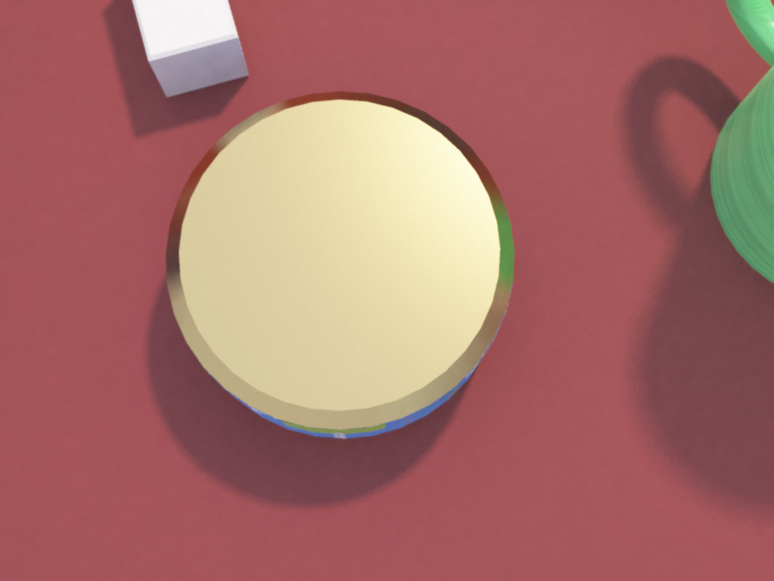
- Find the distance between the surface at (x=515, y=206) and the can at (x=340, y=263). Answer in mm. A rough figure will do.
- about 64 millimeters
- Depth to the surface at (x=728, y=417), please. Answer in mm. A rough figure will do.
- about 274 millimeters
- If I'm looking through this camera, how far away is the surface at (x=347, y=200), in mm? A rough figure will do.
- about 250 millimeters
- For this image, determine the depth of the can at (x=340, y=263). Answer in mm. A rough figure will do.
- about 247 millimeters
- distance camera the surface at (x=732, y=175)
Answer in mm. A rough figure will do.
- about 271 millimeters
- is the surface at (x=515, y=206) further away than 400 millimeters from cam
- no
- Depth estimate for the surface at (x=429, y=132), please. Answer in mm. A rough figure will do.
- about 254 millimeters
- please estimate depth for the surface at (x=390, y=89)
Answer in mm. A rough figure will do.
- about 294 millimeters
